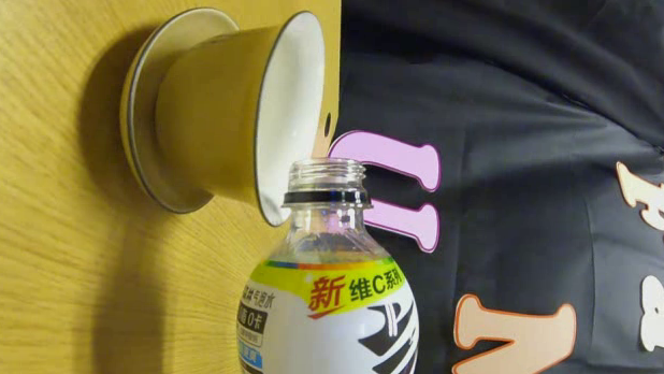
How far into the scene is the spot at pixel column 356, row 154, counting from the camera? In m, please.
0.803
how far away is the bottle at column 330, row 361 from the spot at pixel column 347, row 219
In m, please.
0.049
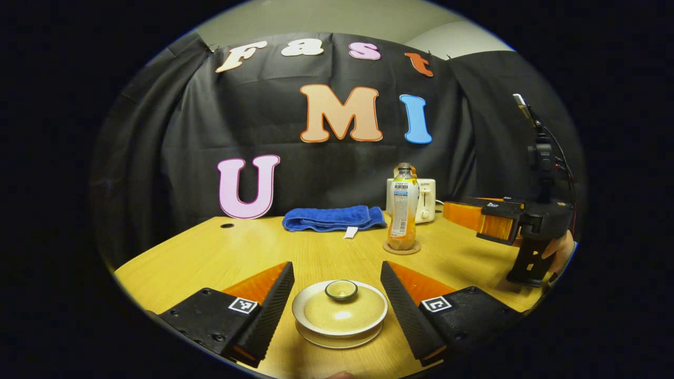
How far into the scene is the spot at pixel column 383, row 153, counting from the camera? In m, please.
0.672
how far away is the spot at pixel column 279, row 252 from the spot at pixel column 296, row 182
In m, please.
0.385
